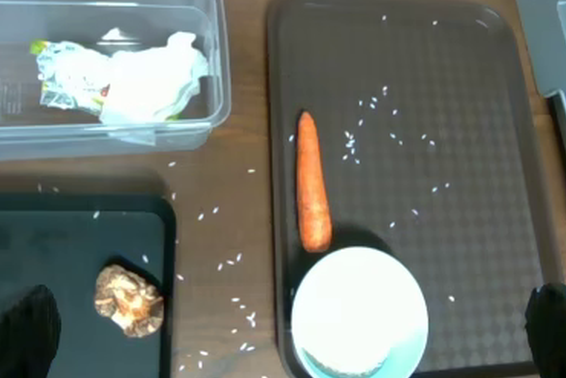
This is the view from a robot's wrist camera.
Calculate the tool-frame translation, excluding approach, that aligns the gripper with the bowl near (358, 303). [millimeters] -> Right 56 mm, down 261 mm.
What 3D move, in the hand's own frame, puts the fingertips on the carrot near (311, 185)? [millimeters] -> Right 14 mm, down 177 mm, forward 327 mm.
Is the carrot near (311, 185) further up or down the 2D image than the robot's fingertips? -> Up.
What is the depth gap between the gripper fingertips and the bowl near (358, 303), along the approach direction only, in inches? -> ~10.3 in.
